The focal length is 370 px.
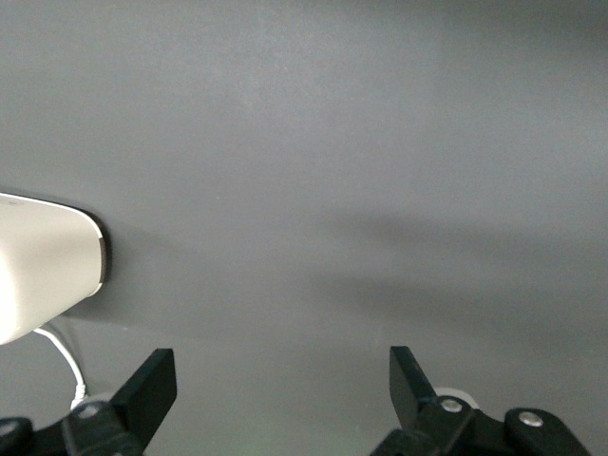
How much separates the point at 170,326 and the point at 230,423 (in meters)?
0.190

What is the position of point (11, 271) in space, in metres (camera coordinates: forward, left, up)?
(0.377, 0.305, -0.040)

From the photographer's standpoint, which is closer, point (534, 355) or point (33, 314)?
point (33, 314)

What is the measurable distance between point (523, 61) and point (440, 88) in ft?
0.306

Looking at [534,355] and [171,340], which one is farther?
[171,340]

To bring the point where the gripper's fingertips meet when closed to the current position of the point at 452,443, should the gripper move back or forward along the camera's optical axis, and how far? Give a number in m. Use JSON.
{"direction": "back", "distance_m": 0.074}

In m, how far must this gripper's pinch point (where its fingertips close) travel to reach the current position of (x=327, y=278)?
0.346

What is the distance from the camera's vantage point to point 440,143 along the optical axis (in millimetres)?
444

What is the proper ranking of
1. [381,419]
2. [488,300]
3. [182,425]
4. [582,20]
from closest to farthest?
[582,20] → [488,300] → [381,419] → [182,425]

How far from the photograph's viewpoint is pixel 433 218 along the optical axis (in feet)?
1.540

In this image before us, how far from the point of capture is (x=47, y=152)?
503mm

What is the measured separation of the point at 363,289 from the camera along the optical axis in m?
0.506

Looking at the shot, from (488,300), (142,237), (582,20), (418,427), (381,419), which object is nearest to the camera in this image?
(418,427)

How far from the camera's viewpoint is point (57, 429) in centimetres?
10.6

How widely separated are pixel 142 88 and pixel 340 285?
1.198 ft

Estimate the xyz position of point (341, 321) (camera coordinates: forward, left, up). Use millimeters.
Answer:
(523, -49, -127)

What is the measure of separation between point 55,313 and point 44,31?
1.168ft

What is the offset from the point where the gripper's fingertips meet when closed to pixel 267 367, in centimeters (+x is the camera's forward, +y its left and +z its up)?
(39.3, 5.0, -14.3)

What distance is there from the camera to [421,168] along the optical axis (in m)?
0.454

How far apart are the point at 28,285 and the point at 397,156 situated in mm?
444

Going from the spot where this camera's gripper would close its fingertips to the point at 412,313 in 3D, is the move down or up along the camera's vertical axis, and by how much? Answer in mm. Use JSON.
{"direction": "down", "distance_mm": 49}

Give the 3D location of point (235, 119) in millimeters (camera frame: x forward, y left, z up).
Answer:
(464, 91, 142)

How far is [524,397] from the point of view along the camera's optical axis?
1.710 feet

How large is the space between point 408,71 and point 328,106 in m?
0.101

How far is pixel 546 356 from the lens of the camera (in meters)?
0.501

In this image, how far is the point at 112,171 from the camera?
50.0cm

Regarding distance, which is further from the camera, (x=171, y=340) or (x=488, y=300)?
(x=171, y=340)
